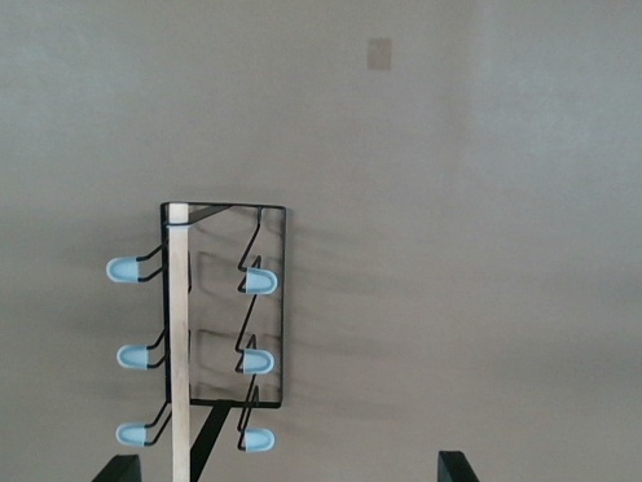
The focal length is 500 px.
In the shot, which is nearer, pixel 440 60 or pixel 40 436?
pixel 440 60

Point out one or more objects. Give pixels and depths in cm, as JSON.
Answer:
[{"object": "holder", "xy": [259, 362], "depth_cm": 40.5}]

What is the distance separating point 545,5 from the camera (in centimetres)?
49.4

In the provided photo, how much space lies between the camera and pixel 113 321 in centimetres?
55.3

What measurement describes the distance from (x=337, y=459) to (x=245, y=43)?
464 mm

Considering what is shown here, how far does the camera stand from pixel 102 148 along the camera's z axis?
1.720 feet

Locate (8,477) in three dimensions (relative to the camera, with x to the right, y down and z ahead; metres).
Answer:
(-0.378, 0.285, 0.585)

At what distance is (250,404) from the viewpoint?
1.843 feet

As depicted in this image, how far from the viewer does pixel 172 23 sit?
504mm

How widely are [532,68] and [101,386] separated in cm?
57.5

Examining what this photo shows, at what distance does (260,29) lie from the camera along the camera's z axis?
50.3 cm

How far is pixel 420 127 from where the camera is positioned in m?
0.51

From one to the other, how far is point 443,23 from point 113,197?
0.38m

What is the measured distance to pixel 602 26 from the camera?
496 mm

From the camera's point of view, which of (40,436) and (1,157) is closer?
(1,157)

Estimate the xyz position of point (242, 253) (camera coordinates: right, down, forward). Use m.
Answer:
(-0.084, 0.014, 0.539)

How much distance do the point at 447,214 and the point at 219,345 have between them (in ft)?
0.94
